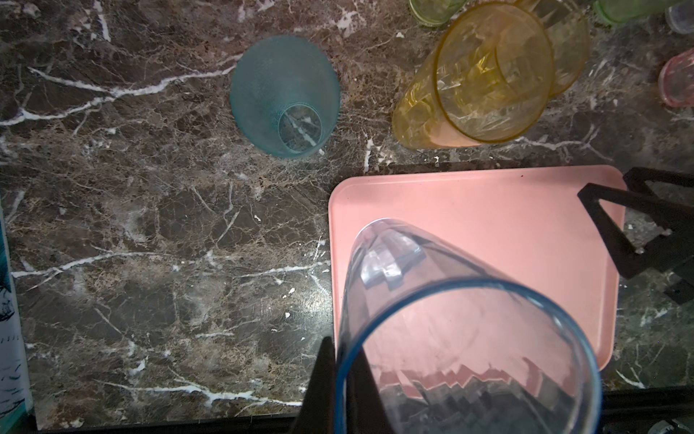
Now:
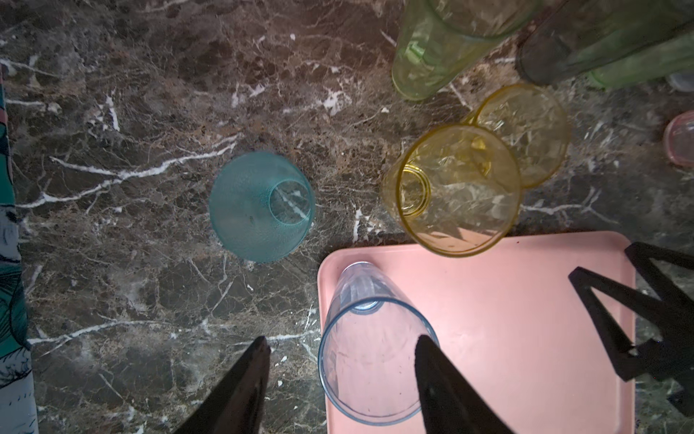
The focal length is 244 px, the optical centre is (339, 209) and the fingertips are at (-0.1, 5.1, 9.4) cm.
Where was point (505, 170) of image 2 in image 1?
[539, 59]
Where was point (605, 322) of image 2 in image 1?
[611, 229]
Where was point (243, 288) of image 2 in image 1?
[250, 218]
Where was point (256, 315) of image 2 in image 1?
[264, 246]
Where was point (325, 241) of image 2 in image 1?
[335, 171]
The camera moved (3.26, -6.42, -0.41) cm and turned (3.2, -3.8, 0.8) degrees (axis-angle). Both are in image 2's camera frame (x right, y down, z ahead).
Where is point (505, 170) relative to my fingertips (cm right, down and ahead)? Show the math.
Match in image 1: (539, 59)
Lens distortion: small
Without the rotation = (539, 59) rotated by (-3.2, 3.8, -0.8) degrees = (558, 66)
Shift in y = 66 - 170 = -104 px
Pixels from centre = 66 - 209 = -143 px
Depth = (focal length * move down - pixels from centre * move ahead) / shift = (244 * (-6.42) - (-143) * (-0.41)) / (-104) = (-1566.48 - 58.63) / (-104) = -1625.11 / (-104) = 15.6 cm
Right of the camera = (x - centre x) * depth / focal length = (505 - 339) * 15.6 / 244 = 10.6 cm
Down from the camera = (y - centre y) * depth / focal length = (170 - 209) * 15.6 / 244 = -2.5 cm
From the fingertips = (right, down, depth) - fingertips = (10.6, -2.5, 15.6) - (-0.1, 5.1, 9.4) = (10.7, -7.6, 6.2) cm
Would closing now pinch that exact spot? no
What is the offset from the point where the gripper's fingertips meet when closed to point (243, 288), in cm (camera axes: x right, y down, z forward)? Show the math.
Match in image 1: (250, 218)
Lens distortion: small, but non-square pixels can throw off triangulation
Depth: about 30.7 cm
Right of the camera: about -12.1 cm
Down from the camera: about 9.2 cm
From the fingertips = (right, down, depth) - fingertips = (-12.1, 9.2, 30.7) - (-0.1, 5.1, 9.4) = (-12.0, 4.1, 21.3) cm
Would closing now pinch that exact spot? no
